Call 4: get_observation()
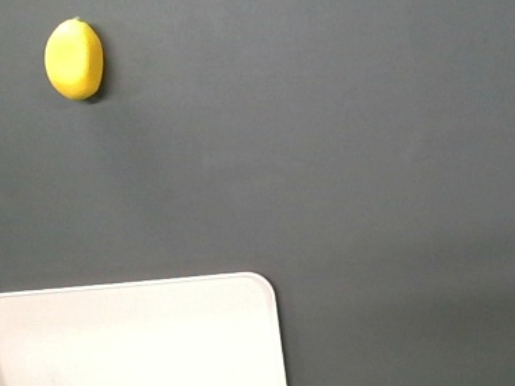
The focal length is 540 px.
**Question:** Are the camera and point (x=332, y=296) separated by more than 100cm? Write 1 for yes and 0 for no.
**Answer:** 0

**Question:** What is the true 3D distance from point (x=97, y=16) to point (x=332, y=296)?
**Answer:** 39.6cm

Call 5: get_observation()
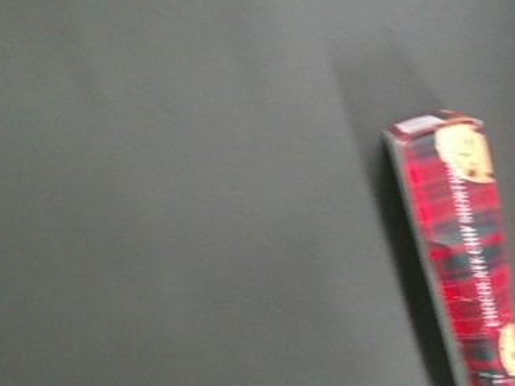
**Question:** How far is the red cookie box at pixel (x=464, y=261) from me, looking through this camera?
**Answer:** 25.1cm

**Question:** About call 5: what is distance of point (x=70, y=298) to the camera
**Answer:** 31.8cm

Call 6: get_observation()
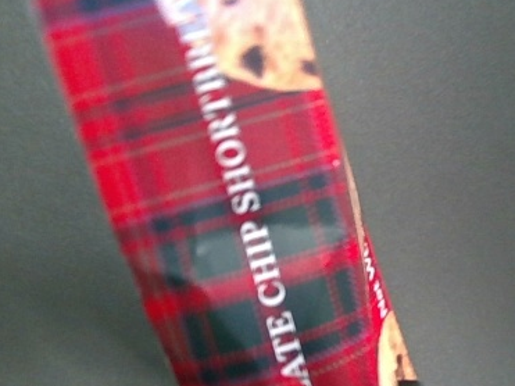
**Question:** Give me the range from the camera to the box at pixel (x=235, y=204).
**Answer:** 9.5cm

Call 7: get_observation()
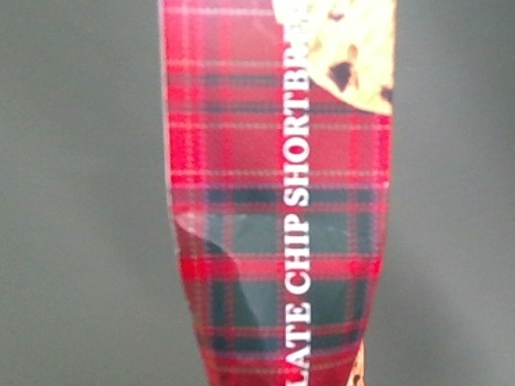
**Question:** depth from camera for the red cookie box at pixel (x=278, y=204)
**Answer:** 8.2cm

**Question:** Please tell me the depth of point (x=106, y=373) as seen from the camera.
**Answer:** 39.0cm

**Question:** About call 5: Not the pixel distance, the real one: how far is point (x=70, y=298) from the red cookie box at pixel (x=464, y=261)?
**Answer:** 21.8cm

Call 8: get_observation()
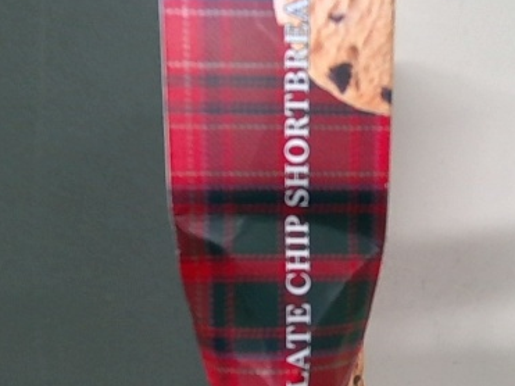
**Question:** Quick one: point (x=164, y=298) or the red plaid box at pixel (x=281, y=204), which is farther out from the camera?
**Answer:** point (x=164, y=298)

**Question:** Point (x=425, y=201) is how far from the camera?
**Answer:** 18.9cm

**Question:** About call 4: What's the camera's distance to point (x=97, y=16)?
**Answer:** 60.0cm

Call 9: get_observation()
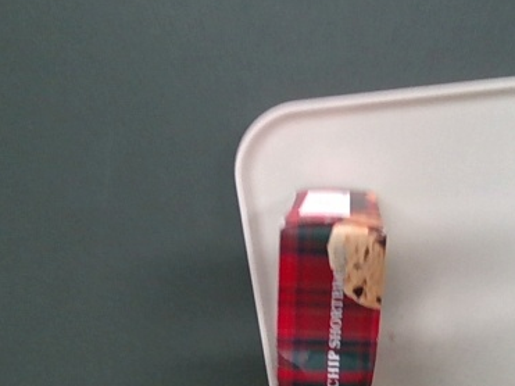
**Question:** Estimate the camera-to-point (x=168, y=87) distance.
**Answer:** 27.2cm

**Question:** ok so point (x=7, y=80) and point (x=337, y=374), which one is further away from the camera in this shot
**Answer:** point (x=7, y=80)

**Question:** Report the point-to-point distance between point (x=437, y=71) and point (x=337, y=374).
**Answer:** 15.0cm

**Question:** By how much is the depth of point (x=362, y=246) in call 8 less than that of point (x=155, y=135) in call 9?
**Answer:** 19.7cm

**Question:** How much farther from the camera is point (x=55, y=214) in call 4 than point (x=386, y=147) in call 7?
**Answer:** 56.9cm

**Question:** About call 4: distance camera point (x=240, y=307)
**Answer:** 63.7cm

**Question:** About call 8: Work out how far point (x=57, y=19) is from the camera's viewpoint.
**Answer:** 22.1cm

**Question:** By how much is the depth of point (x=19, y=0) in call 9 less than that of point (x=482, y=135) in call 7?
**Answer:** 7.0cm

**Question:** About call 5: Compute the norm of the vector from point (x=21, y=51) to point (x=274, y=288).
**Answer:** 18.0cm

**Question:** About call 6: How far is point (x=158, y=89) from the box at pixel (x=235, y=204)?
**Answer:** 2.3cm

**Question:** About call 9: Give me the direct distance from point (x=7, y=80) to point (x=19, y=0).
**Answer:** 3.9cm

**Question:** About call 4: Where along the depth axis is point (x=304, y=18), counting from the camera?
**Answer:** 57.1cm

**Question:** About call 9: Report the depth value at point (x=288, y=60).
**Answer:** 26.0cm

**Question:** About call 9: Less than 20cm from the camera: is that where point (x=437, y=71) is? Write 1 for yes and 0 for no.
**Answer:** 0

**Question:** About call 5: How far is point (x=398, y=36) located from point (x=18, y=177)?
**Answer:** 21.6cm

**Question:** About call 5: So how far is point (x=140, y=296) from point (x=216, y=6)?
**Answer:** 16.3cm

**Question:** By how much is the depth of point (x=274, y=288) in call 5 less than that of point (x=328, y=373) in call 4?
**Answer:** 33.7cm

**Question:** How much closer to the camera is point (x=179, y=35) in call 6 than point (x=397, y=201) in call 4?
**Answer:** 50.1cm

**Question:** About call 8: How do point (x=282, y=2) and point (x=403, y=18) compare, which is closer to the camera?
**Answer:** point (x=282, y=2)

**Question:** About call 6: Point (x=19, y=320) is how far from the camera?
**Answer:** 15.3cm

